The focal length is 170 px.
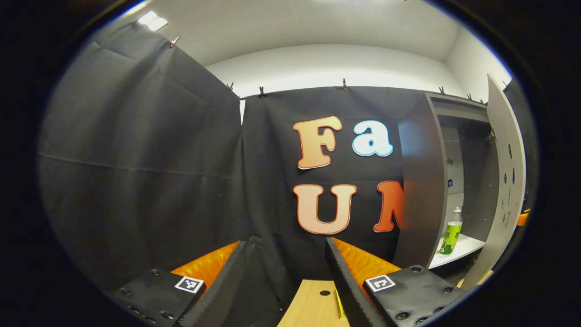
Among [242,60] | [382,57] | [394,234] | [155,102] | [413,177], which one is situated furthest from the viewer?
[242,60]

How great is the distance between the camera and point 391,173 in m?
0.77

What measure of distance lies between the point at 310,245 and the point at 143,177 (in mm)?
873

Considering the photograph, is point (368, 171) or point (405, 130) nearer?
point (405, 130)

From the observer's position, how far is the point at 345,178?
0.84 metres

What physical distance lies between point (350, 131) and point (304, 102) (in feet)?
1.15

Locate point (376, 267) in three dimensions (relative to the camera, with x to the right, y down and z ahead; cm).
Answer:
(6.1, 8.2, 8.4)

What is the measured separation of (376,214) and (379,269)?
80.6 centimetres

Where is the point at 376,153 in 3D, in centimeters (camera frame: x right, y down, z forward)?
(46.7, -6.1, 82.0)

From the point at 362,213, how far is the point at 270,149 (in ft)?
2.13

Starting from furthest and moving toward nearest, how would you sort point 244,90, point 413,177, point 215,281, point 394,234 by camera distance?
point 244,90 → point 394,234 → point 413,177 → point 215,281

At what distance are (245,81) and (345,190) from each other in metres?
1.92

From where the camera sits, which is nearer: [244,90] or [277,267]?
[277,267]

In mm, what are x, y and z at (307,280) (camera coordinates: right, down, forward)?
(106, 787, 757)

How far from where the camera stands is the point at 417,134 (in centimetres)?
47.6

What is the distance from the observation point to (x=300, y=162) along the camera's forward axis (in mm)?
901

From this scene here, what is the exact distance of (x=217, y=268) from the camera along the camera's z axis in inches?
3.51

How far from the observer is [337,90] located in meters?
0.95

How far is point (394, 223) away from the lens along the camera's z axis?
2.313ft

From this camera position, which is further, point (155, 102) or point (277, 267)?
point (277, 267)

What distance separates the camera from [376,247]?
702mm

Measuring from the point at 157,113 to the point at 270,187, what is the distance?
2.343 feet

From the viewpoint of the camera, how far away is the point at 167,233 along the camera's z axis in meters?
0.40
